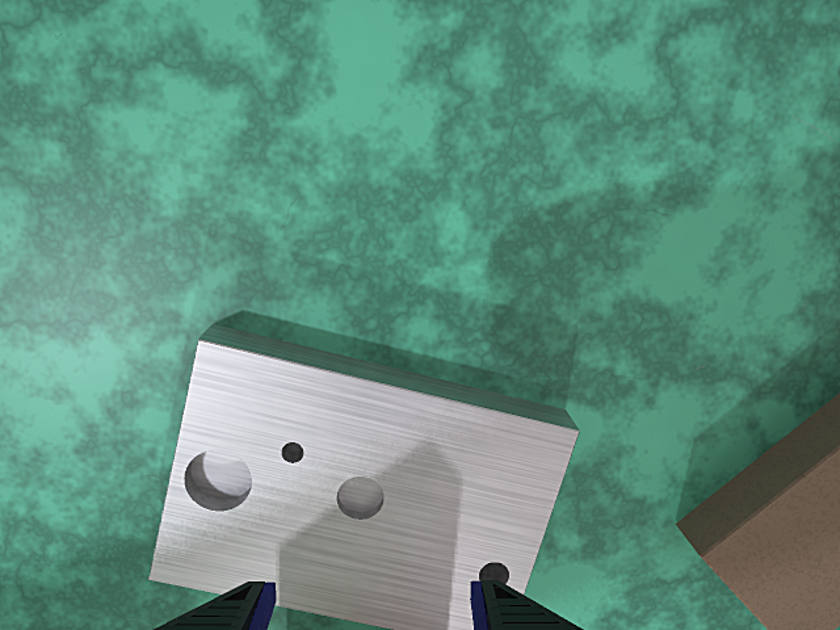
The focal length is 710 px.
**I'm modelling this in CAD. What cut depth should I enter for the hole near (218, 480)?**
about 9 mm

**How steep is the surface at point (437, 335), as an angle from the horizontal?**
about 0°

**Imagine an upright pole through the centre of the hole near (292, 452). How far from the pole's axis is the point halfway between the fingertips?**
about 33 mm

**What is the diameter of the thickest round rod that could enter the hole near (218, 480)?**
about 25 mm

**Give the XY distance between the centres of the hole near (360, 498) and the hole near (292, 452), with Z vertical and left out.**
about 31 mm

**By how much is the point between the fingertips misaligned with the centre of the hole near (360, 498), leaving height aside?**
about 29 mm

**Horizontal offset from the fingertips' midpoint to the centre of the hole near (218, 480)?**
about 63 mm

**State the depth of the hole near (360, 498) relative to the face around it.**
about 5 mm

